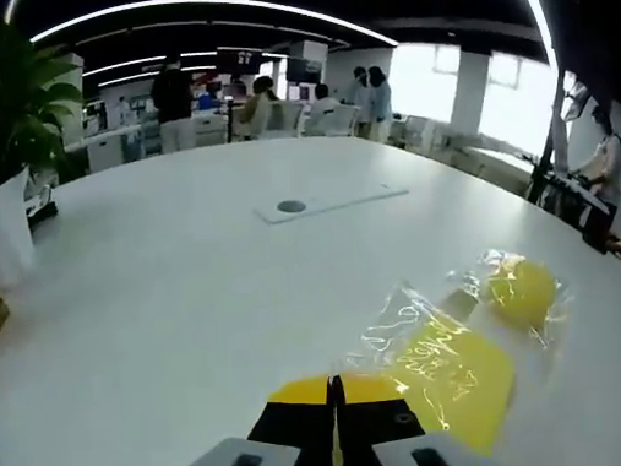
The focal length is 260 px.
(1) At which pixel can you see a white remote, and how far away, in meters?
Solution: I can't answer that: there isn't a white remote in the photo.
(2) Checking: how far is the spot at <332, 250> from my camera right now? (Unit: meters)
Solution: 0.278 m
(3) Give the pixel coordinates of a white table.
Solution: <179, 303>
